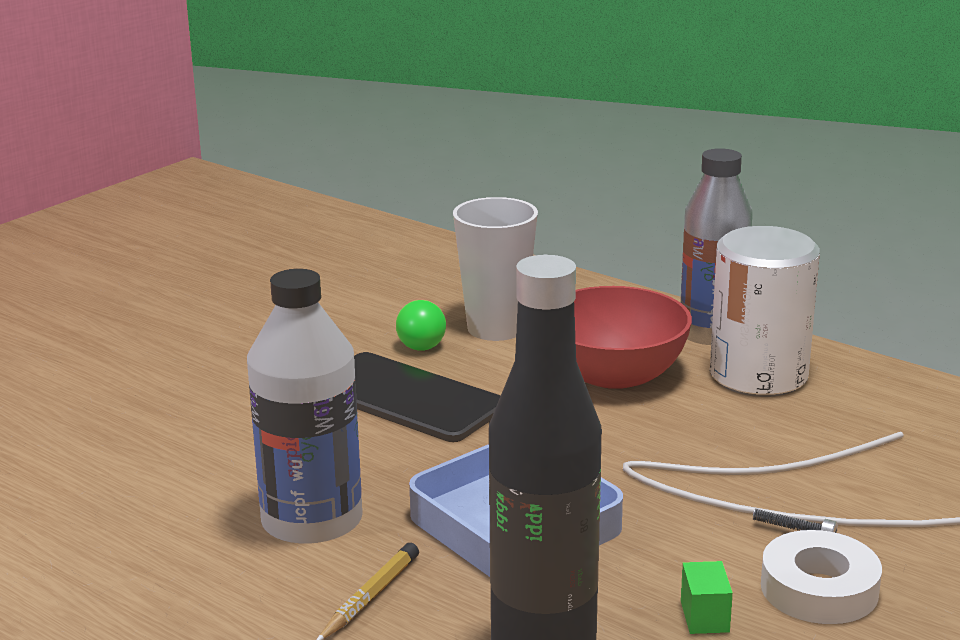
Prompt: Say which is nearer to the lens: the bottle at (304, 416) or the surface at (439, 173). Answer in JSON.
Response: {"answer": "bottle at (304, 416)"}

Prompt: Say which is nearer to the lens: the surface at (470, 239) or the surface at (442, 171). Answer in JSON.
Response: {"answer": "surface at (470, 239)"}

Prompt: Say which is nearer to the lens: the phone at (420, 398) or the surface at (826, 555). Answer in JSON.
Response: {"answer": "surface at (826, 555)"}

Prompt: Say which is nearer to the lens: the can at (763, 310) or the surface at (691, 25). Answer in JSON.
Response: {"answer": "can at (763, 310)"}

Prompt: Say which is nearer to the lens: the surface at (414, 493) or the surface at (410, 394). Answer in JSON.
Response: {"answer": "surface at (414, 493)"}

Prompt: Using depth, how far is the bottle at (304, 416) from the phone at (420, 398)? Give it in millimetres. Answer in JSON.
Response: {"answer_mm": 204}

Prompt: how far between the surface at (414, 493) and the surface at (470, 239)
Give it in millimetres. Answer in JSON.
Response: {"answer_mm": 275}

